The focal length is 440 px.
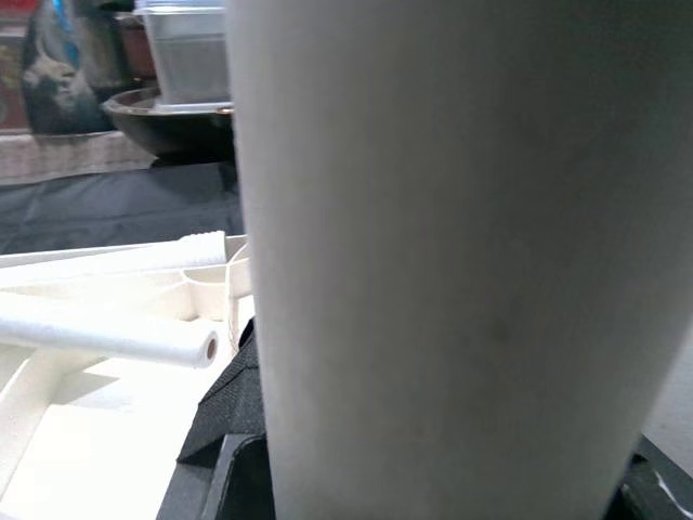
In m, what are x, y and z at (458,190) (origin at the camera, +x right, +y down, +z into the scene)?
(0.010, -0.006, 0.041)

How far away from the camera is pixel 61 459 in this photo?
0.188m

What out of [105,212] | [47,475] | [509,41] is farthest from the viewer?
[105,212]

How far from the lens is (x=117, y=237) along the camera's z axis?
377 mm

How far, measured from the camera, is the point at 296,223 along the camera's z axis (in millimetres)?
49

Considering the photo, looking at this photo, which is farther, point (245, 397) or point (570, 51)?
point (245, 397)

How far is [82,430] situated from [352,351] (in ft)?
0.663

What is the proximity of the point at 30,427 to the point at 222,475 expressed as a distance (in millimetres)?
198

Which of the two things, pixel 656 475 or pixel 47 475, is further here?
pixel 47 475

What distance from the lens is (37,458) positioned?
0.618 feet

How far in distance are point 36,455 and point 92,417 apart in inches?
0.94

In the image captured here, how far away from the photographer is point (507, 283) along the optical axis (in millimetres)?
44

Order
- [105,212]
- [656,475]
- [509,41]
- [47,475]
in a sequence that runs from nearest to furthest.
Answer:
1. [509,41]
2. [656,475]
3. [47,475]
4. [105,212]

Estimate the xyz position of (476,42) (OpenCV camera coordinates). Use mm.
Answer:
(11, -17, 36)

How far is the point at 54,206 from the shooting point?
0.439 m

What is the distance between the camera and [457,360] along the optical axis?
48mm

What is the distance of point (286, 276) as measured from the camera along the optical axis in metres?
0.052

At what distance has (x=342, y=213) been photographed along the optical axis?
0.045 m

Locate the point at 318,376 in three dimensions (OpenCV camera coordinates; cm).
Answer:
(-0.4, 1.5, 5.5)

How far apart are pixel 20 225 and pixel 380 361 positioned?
47.1 centimetres

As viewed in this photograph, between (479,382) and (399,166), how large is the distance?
0.026 meters

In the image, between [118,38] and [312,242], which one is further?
[118,38]

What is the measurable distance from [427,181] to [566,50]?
15mm
